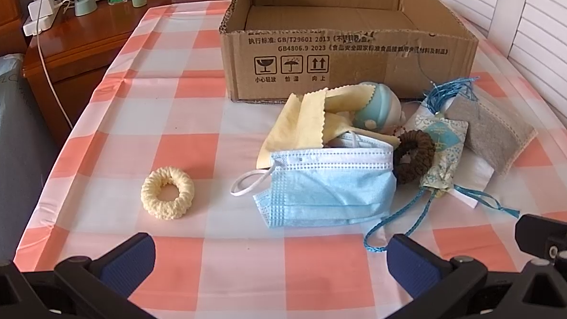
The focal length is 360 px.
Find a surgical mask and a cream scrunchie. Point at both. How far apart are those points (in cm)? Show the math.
Surgical mask: pixel (343, 184), depth ≈ 24.0 cm
Cream scrunchie: pixel (165, 210), depth ≈ 24.8 cm
Difference in the image plane ≈ 12.7 cm
Depth difference = 24.8 - 24.0 = 0.8 cm
Total distance = sqrt(difference in the image plane^2 + depth difference^2) = sqrt(12.7^2 + 0.8^2) = 12.7 cm
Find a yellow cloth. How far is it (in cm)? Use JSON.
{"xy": [311, 119], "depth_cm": 26.2}
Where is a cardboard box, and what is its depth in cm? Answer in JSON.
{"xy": [409, 44], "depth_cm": 30.4}
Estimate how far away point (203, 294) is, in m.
0.211
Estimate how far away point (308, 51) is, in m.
0.312
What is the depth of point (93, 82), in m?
0.654
